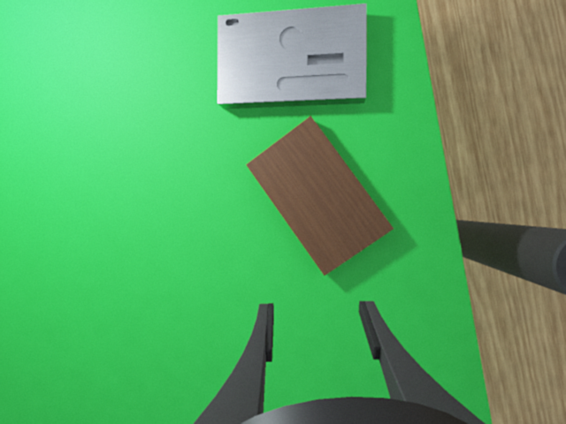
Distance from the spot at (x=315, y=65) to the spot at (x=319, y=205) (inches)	7.6in
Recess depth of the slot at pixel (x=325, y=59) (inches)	0.4in
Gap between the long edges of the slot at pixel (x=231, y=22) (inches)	0.4in
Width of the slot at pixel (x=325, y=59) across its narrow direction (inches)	0.6in
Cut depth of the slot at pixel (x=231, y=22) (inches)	0.3in
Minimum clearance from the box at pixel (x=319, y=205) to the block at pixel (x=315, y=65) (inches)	0.8in
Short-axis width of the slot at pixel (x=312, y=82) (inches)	0.8in
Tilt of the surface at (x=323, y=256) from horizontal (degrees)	0°
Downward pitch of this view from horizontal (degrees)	82°
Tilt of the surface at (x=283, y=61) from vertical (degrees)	90°
